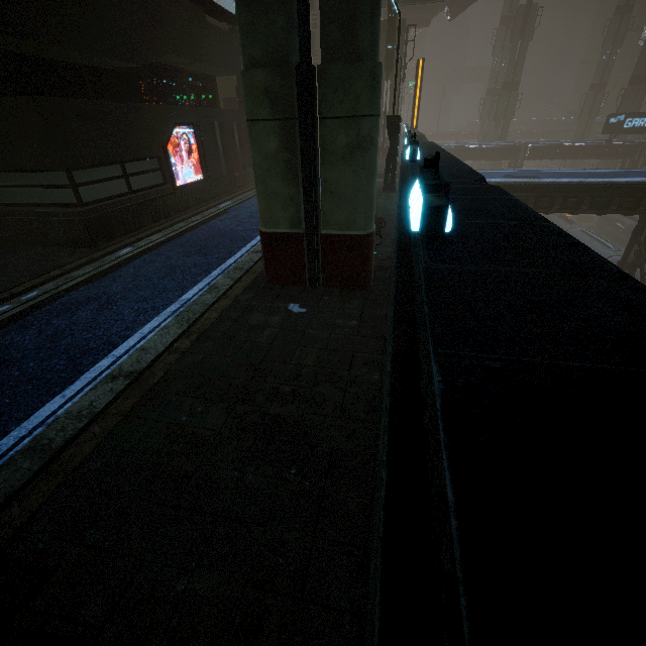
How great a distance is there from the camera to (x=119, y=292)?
664 centimetres

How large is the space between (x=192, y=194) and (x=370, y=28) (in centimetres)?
1063

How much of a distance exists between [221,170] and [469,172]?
500 inches

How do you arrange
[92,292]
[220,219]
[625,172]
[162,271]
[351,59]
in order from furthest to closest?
[625,172]
[220,219]
[162,271]
[92,292]
[351,59]

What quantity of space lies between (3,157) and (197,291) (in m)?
6.72

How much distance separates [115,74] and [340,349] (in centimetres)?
1281

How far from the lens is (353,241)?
5859mm

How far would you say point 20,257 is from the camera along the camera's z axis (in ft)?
27.9

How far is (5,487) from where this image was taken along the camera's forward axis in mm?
3059

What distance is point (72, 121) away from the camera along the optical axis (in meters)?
8.16

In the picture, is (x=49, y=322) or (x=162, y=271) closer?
(x=49, y=322)

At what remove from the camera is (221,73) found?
1563 centimetres

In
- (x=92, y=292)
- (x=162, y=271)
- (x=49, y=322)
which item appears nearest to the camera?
(x=49, y=322)

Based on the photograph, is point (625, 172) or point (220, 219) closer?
point (220, 219)

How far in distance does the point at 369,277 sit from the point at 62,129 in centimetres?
843

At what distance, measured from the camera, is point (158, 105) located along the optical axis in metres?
11.0

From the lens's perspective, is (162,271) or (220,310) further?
(162,271)

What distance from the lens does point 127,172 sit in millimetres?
10383

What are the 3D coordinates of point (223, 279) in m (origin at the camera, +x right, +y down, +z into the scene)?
(-2.17, -0.96, 7.05)

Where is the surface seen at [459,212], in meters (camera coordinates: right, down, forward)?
(1.40, -1.13, 3.31)

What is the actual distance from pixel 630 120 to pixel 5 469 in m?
54.7

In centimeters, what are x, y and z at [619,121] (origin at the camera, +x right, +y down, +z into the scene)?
(3293, -2239, 3591)

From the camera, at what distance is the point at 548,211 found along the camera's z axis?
1820cm
